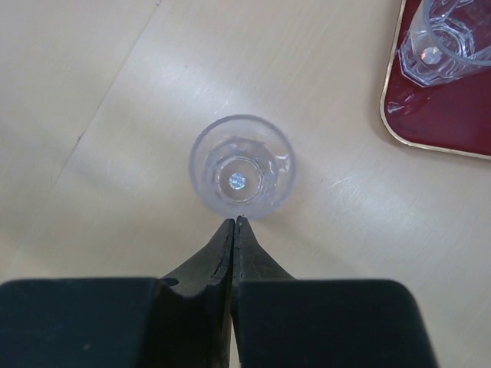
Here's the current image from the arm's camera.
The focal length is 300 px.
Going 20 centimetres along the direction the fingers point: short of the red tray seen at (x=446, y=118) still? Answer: no
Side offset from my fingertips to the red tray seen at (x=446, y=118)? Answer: 15.3 centimetres to the right
